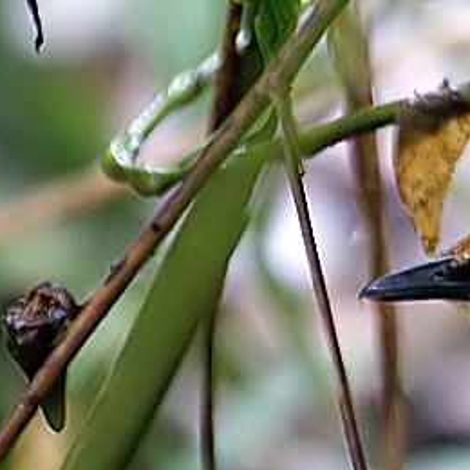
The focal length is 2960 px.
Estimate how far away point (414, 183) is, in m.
0.646
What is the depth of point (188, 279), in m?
0.595
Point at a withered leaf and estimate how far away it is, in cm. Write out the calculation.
Position in the image: (431, 154)
Opposite edges: (425, 250), (443, 85)
Size in pixels = sqrt((443 - 425)^2 + (250 - 85)^2) = 166 px
Actual size: about 3.6 cm
Distance from the camera = focal length * actual size / size in pixels = 2960 * 3.6 / 166 = 64.2 cm
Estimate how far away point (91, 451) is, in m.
0.593
